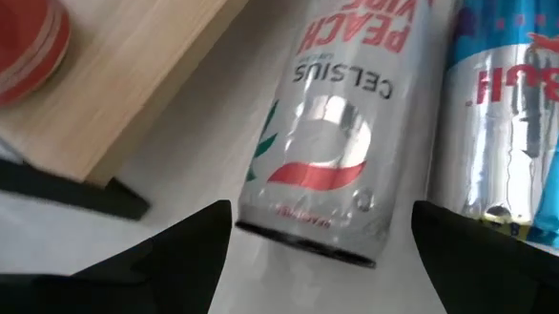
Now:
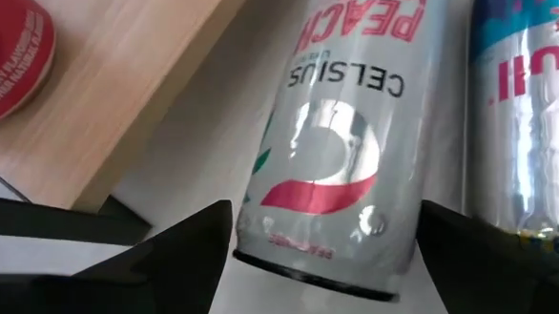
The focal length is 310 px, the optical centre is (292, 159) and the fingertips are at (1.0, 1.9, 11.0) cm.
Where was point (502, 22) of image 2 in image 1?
[473, 40]
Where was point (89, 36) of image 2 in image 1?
[99, 31]
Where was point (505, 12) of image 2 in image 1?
[475, 32]
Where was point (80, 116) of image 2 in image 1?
[91, 102]
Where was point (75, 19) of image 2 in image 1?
[88, 15]
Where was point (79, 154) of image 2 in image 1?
[89, 136]
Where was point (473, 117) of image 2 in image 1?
[443, 116]
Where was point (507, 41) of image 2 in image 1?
[476, 57]
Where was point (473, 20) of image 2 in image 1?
[450, 35]
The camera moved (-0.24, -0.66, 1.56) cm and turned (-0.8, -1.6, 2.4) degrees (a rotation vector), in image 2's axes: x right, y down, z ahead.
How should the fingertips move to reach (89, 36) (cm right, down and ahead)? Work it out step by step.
Match in image 1: (99, 31)
Lens distortion: small
With the camera's turn undone = (99, 31) rotated by (0.8, 1.6, -2.4) degrees = (105, 36)
Shift in x = 105 - 89 = 16 px
Pixels from centre = 105 - 292 = -187 px
Depth = (focal length * move right - pixels from centre * move ahead) / shift = (310 * (-0.24) - (-187) * 1.56) / 16 = (-74.4 - (-291.72)) / 16 = 217.32 / 16 = 13.6 cm
Right of the camera ~ -9.1 cm
Down from the camera ~ -5.4 cm
Offset = (right, down, depth) - fingertips = (-9.1, -5.4, 13.6) - (1.0, 1.9, 11.0) = (-10.1, -7.3, 2.6) cm
Between the fingers? no
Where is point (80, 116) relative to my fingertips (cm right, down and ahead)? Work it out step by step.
Match in image 1: (91, 102)
Lens distortion: small
With the camera's turn undone = (91, 102) rotated by (0.8, 1.6, -2.4) degrees = (100, 107)
Shift in x = 100 - 80 = 20 px
Pixels from centre = 100 - 292 = -192 px
Depth = (focal length * move right - pixels from centre * move ahead) / shift = (310 * (-0.24) - (-192) * 1.56) / 20 = (-74.4 - (-299.52)) / 20 = 225.12 / 20 = 11.3 cm
Right of the camera = (x - centre x) * depth / focal length = (80 - 292) * 11.3 / 310 = -7.7 cm
Down from the camera = (y - centre y) * depth / focal length = (116 - 159) * 11.3 / 310 = -1.6 cm
Offset = (right, down, depth) - fingertips = (-7.7, -1.6, 11.3) - (1.0, 1.9, 11.0) = (-8.7, -3.5, 0.3) cm
Between the fingers? no
